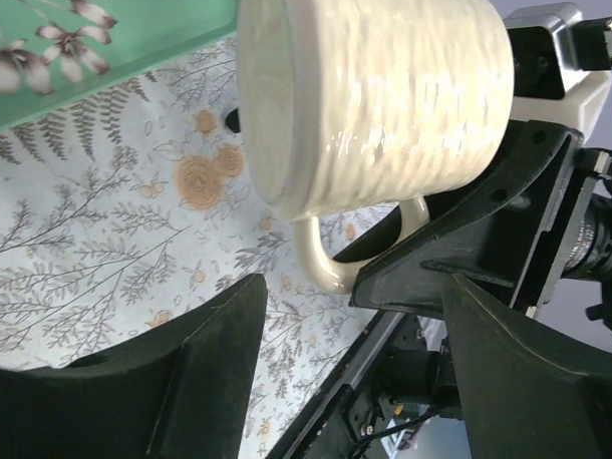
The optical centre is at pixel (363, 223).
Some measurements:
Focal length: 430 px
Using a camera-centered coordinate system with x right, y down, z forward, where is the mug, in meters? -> (0.004, -0.045, 0.128)
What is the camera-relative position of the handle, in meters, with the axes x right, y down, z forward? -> (-0.012, 0.021, 0.182)
